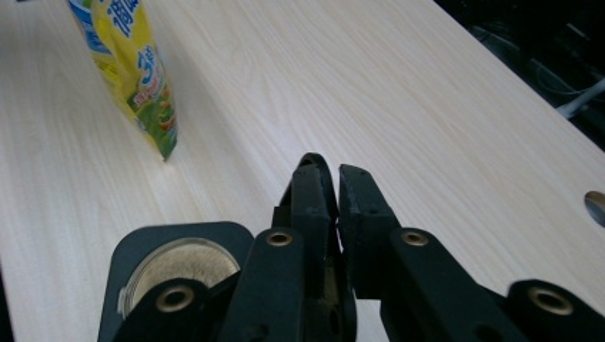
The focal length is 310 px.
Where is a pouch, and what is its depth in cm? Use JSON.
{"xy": [134, 79], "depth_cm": 20.5}
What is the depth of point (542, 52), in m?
1.548
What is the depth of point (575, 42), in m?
1.494
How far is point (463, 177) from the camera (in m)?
0.330
